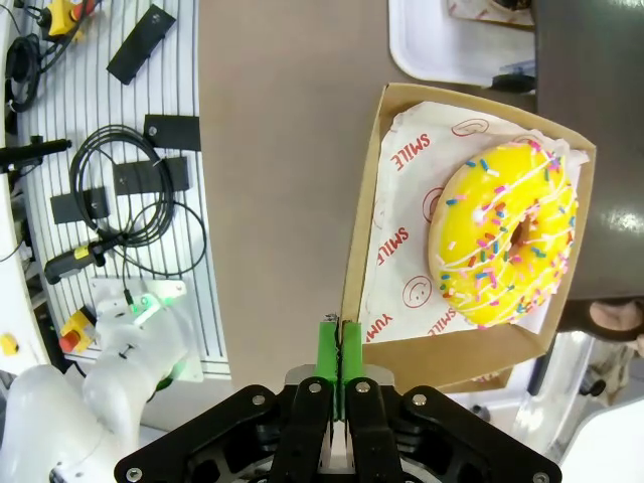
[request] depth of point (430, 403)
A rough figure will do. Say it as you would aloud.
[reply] Ninety-five millimetres
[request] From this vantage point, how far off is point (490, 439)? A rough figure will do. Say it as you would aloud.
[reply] Seventy-nine millimetres
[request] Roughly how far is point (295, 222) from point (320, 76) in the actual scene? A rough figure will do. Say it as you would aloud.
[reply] One hundred ninety millimetres
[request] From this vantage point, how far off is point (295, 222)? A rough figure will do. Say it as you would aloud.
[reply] Four hundred seventy-four millimetres
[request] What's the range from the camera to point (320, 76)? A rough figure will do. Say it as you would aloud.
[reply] Four hundred fifteen millimetres
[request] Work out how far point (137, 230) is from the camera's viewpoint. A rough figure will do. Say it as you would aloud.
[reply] Six hundred thirty-one millimetres
